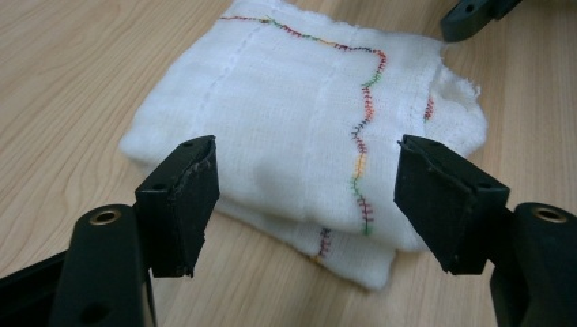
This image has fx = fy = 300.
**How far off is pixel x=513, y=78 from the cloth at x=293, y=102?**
Around 6.1 inches.

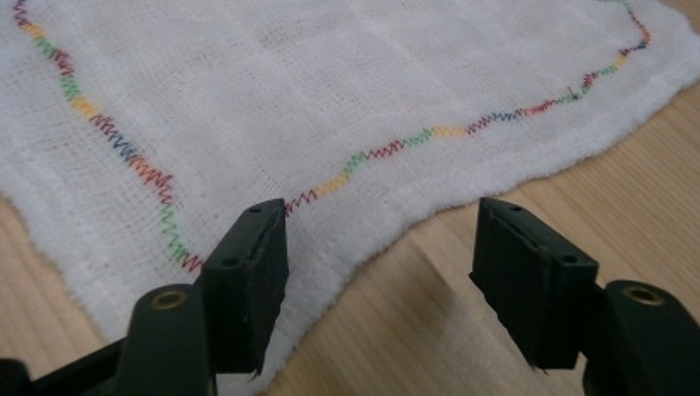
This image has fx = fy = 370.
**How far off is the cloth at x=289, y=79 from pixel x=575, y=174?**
Around 4.5 inches.

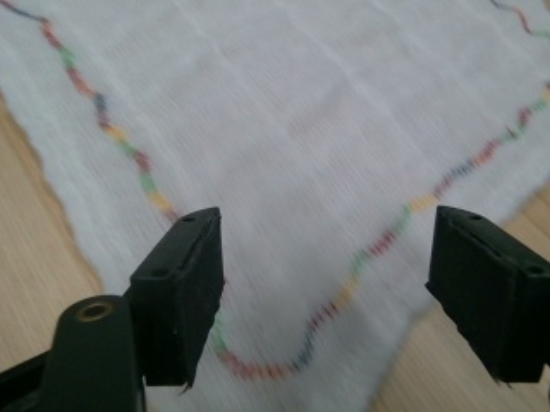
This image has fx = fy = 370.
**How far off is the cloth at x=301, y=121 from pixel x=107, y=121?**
Around 3.2 inches.

